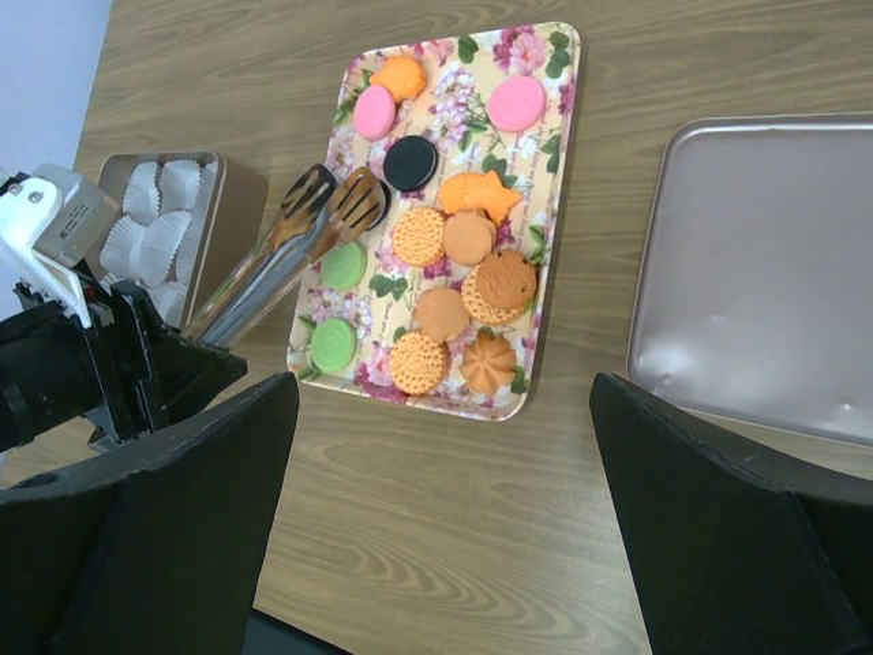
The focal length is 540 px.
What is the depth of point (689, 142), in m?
0.349
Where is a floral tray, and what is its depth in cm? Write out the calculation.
Pixel: (468, 64)
Endpoints: (401, 402), (474, 34)
Span in the image = sqrt((474 - 401)**2 + (402 - 34)**2) = 375 px
Physical span ~ 29.6 cm
Distance from the camera = focal length * physical span / span in the image = 540 * 29.6 / 375 = 42.6 cm
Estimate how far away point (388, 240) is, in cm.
43.7
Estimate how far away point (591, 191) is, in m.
0.375
